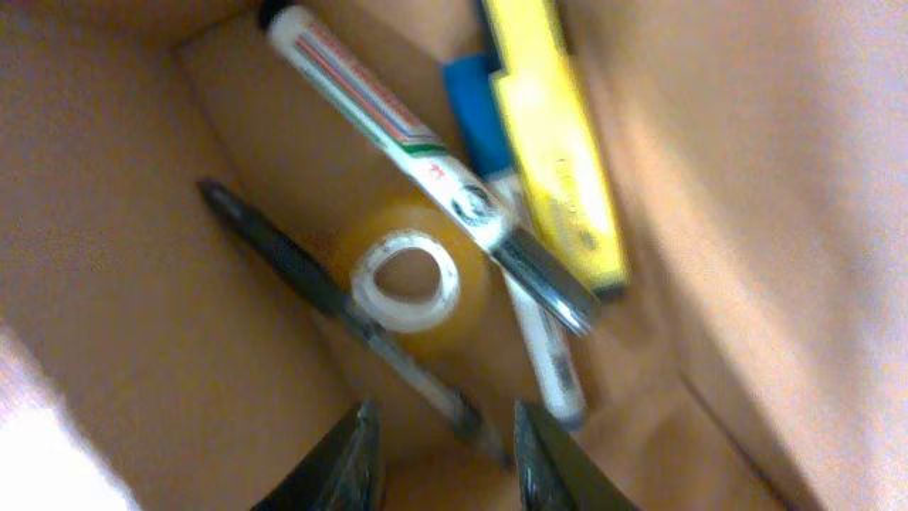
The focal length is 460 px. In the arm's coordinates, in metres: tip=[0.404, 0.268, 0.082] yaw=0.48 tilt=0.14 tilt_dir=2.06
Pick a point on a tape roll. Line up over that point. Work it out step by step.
Tape roll: pixel (430, 320)
Where the gripper would land: (451, 286)
Error right in the image ≈ -0.007 m
Error up in the image ≈ -0.014 m
Image right, in the arm's axes = (cos(yaw), sin(yaw)) = (cos(0.48), sin(0.48)) = (0.887, 0.462)
Image up, in the arm's axes = (-sin(yaw), cos(yaw)) = (-0.462, 0.887)
Move = error right · image right + error up · image up = -0.007 · (0.887, 0.462) + (-0.014) · (-0.462, 0.887) = (0.000, -0.016) m
Goal = tip + move = (0.404, 0.268) + (0.000, -0.016) = (0.404, 0.252) m
Length of the move = √(0.000² + (-0.016)²) = 0.016 m
Already lined up (within 0.02 m)? 0.016 < 0.02, so yes
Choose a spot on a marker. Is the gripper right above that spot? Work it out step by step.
Marker: pixel (301, 37)
Where the gripper would land: (451, 286)
Error right in the image ≈ -0.047 m
Error up in the image ≈ 0.084 m
Image right, in the arm's axes = (cos(yaw), sin(yaw)) = (cos(0.48), sin(0.48)) = (0.887, 0.462)
Image up, in the arm's axes = (-sin(yaw), cos(yaw)) = (-0.462, 0.887)
Move = error right · image right + error up · image up = -0.047 · (0.887, 0.462) + 0.084 · (-0.462, 0.887) = (-0.080, 0.053) m
Goal = tip + move = (0.404, 0.268) + (-0.080, 0.053) = (0.324, 0.321) m
Length of the move = √((-0.080)² + 0.053²) = 0.096 m
Lined up (within 0.02 m)? 0.096 ≥ 0.02, so no
